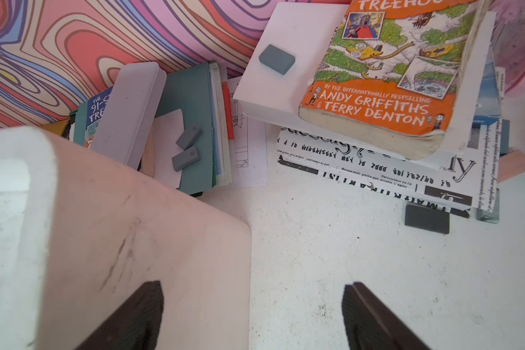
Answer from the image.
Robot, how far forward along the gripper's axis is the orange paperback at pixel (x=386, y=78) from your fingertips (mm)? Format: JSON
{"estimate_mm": 176}

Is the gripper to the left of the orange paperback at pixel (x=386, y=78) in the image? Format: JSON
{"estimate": true}

